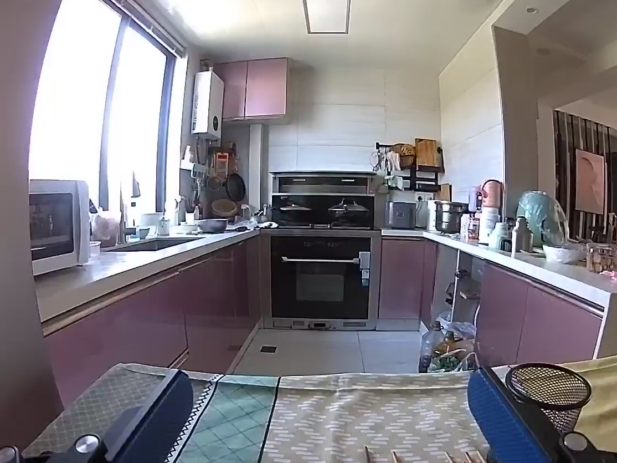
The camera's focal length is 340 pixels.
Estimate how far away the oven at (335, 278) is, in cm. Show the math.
Physical size ≈ 82.4 cm
Opposite edges: (269, 277), (378, 280)
Size in pixels = √((378 − 269)² + (280 − 277)²) = 109 px
Depth = focal length × physical size / size in pixels = 340 × 82.4 / 109 = 257.0 cm
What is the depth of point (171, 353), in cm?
107.4
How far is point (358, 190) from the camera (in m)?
2.860
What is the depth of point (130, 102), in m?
1.691
